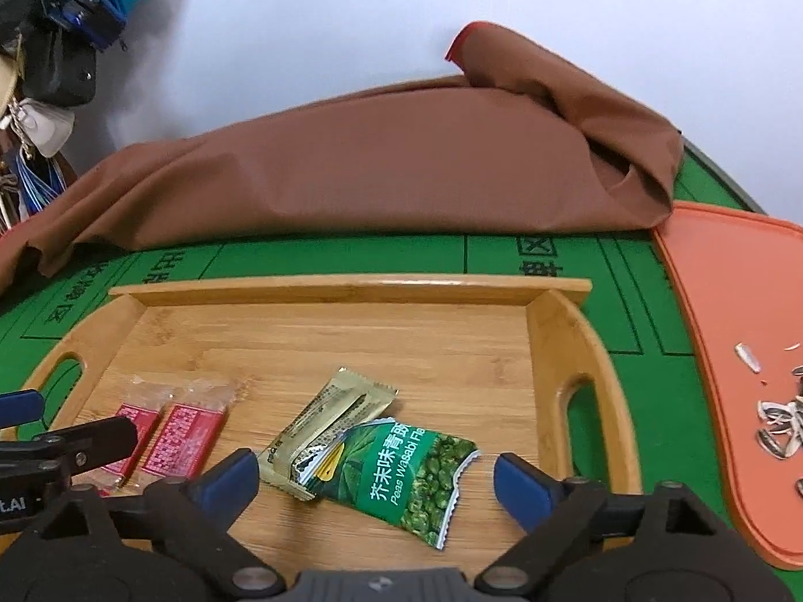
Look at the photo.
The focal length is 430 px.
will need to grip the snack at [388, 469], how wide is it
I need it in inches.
2.3

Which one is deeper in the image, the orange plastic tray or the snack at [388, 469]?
orange plastic tray

